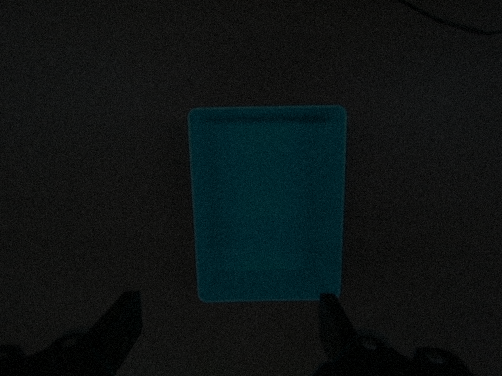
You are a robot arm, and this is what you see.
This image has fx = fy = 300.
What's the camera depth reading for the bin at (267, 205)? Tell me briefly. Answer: The camera is 57.4 cm from the bin at (267, 205).
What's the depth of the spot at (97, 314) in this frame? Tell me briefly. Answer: Depth: 61.6 cm.
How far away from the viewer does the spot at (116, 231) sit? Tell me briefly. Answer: Estimated at 58.8 cm.
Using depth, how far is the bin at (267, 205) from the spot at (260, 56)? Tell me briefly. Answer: Straight line: 26.9 cm.
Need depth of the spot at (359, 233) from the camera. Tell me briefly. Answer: Depth: 58.7 cm.
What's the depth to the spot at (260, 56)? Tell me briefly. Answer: About 53.6 cm.
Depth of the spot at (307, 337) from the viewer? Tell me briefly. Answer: It's about 62.5 cm away.
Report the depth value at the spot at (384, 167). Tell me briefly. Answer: Roughly 56.7 cm.
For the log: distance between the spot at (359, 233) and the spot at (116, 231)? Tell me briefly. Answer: approx 47.1 cm
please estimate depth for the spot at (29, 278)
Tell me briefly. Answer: I'd estimate 60.4 cm.
